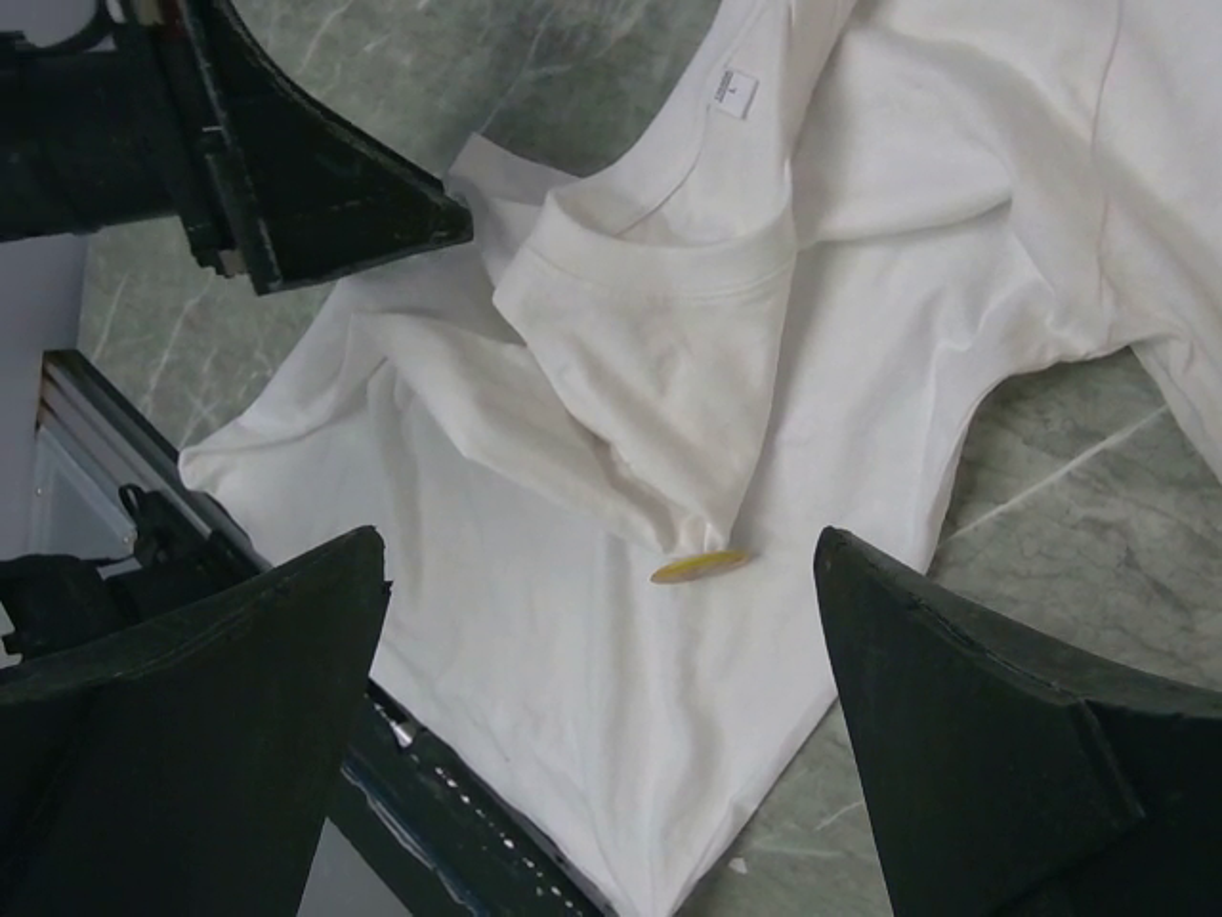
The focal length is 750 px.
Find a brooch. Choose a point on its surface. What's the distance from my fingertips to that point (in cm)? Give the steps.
Where the fingertips would meet: pixel (598, 548), depth ≈ 14.9 cm
Brooch: pixel (699, 566), depth ≈ 31.5 cm
Ahead = object depth - fingertip depth = 31.5 - 14.9 = 16.6 cm
Right of the fingertips ≈ 3.6 cm
Down from the fingertips ≈ 2.8 cm
Distance = sqrt(ahead^2 + right^2 + down^2) = sqrt(16.6^2 + 3.6^2 + 2.8^2) = 17.2 cm
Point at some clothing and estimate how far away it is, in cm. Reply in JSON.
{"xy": [632, 306], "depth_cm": 29.6}
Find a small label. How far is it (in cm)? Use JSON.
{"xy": [734, 86], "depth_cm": 27.0}
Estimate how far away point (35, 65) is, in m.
0.24
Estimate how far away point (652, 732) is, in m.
0.37
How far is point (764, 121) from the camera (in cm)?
26.6
